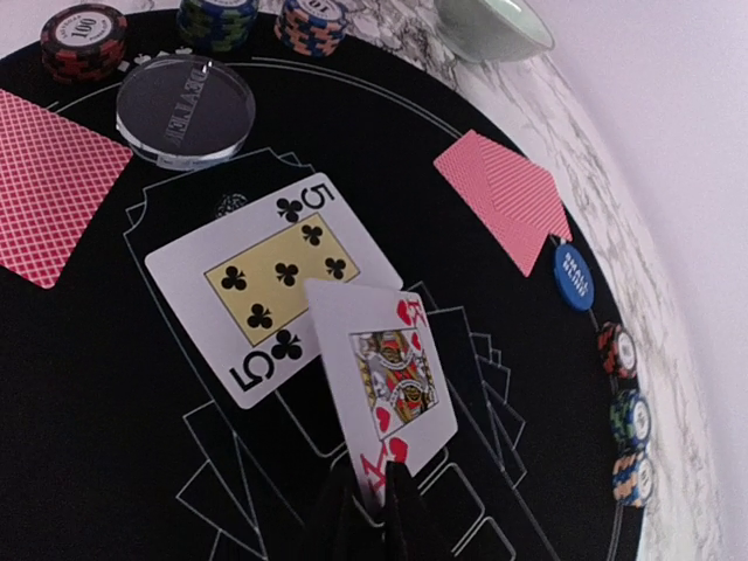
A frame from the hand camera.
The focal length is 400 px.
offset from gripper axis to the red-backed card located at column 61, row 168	11.3 cm left, then 7.3 cm up
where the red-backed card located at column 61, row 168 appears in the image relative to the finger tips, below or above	above
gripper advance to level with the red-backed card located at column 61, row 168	6.1 cm
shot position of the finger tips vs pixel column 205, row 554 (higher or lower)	higher
